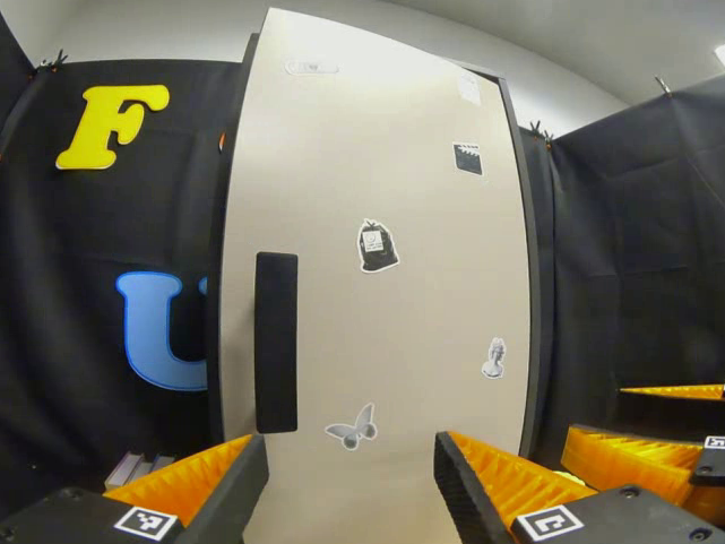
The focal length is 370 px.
Q: What's the z-distance of the surface at (153, 65) from the camera (cm)? Roughly is fine.
A: about 78cm
Q: Which is farther from the spot the photo was taken from, the surface at (602, 374) or the surface at (503, 360)?
A: the surface at (602, 374)
Q: Looking at this photo, what's the depth of the surface at (441, 390) (cm)? Roughly is fine.
A: about 35cm
Q: Please give distance of the surface at (441, 390) from the surface at (580, 414). Give it in cm. Roughly is fine.
A: about 96cm
Q: Distance from the surface at (622, 149) to the surface at (602, 374) (cm)? Roughly is fine.
A: about 88cm
